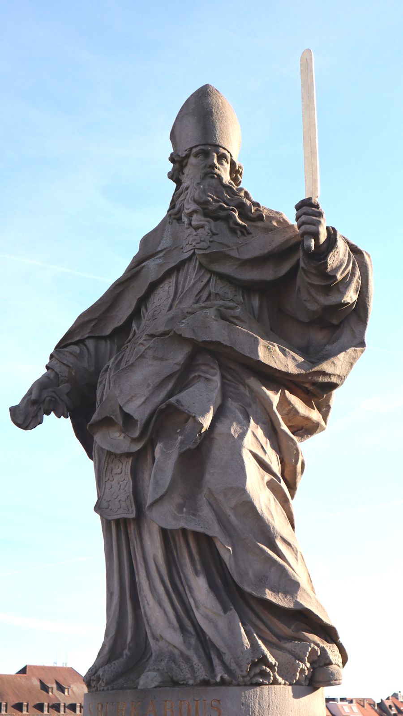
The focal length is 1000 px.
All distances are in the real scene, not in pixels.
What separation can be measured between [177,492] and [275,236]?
1.98 meters

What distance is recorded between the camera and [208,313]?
654 centimetres

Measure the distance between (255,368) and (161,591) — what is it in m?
1.55

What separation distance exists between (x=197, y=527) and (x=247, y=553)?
33 cm

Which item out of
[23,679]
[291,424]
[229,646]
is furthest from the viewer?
[23,679]

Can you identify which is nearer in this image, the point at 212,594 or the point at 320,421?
the point at 212,594

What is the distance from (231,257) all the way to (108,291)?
1.11 metres

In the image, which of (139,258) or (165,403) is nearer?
(165,403)

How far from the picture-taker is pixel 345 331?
6840 millimetres

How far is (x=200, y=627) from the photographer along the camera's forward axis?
5.84 metres

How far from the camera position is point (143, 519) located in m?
6.29

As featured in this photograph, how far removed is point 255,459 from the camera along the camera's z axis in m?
6.19

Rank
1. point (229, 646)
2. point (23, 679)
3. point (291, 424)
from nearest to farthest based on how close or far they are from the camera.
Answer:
point (229, 646) → point (291, 424) → point (23, 679)

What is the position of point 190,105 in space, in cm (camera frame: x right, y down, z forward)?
(-8, -190, 750)

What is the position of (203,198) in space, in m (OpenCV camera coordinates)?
(0.02, -1.15, 7.14)

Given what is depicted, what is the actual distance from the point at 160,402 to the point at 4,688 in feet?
95.4

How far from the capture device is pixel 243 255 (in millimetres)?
6875

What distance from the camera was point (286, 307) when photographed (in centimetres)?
705

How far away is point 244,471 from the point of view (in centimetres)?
602

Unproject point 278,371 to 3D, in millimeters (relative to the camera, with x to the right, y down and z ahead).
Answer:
(496, 85, 6430)

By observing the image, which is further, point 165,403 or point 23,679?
point 23,679

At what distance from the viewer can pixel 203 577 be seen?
5.89 m

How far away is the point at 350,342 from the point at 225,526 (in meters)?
1.63
